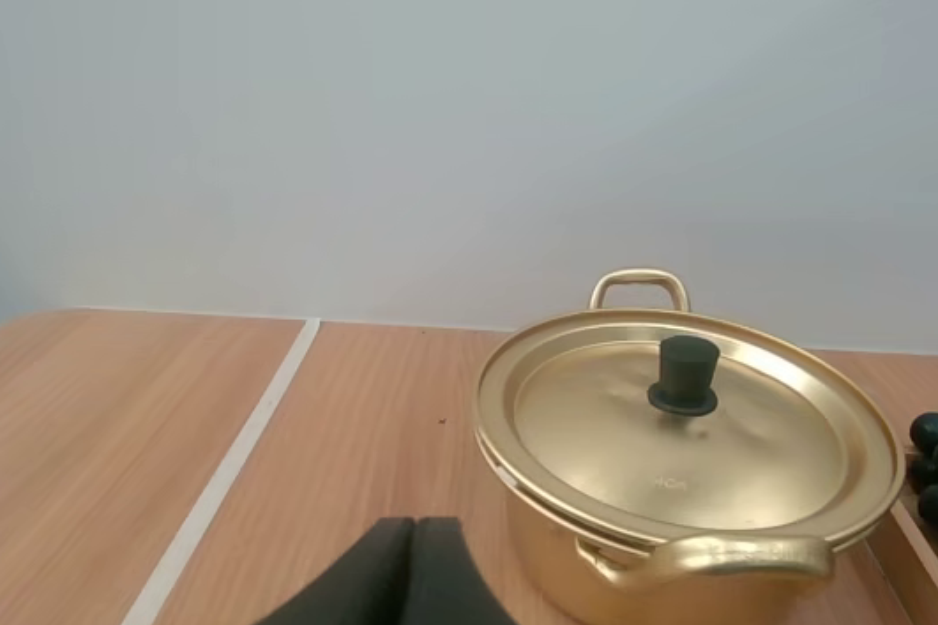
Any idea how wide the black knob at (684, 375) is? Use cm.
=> 2.1 centimetres.
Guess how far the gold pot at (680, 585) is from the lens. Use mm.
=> 210 millimetres.
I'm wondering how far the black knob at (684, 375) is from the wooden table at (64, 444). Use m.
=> 0.325 metres.
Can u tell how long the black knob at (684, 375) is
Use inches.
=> 1.3 inches.
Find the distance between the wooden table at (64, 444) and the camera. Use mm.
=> 368 millimetres.
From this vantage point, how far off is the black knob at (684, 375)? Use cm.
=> 26.8 centimetres.
